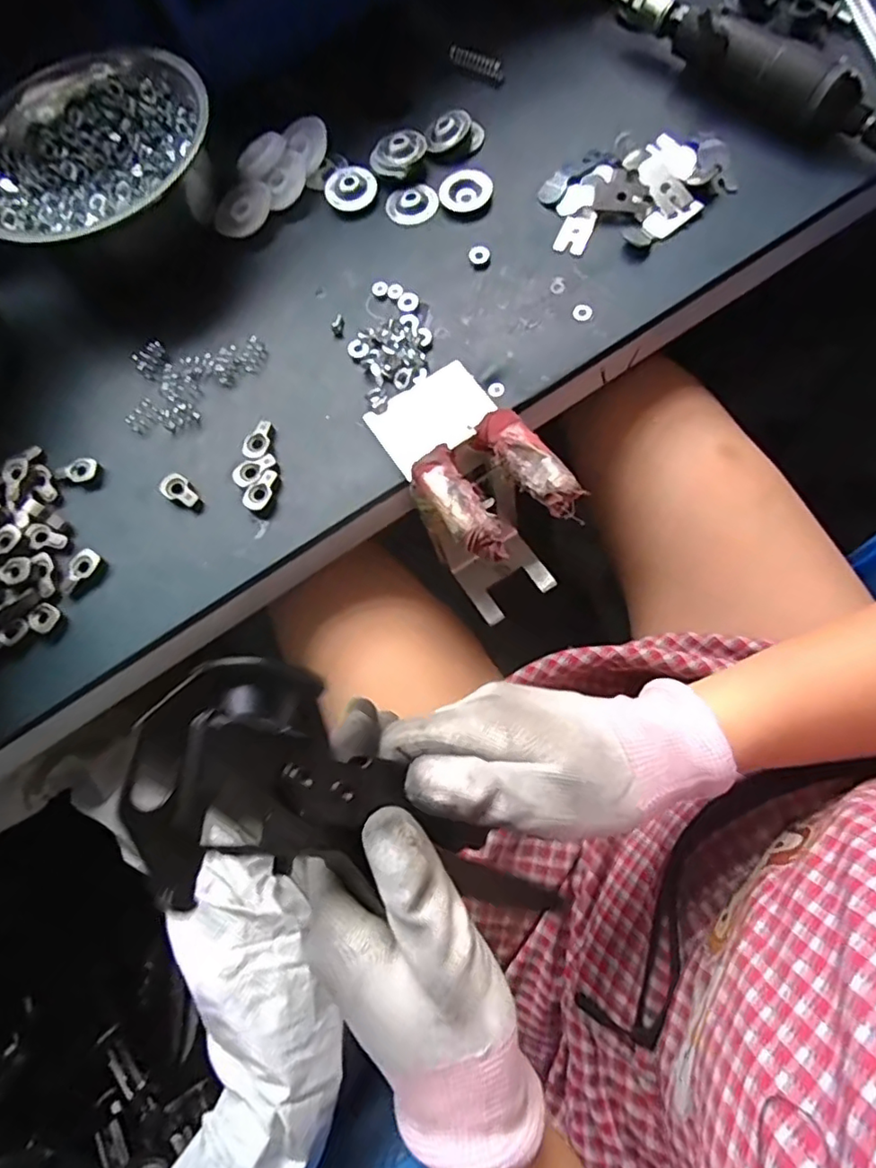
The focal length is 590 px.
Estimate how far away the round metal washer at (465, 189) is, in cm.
44.7
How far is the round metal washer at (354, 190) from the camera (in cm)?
45.1
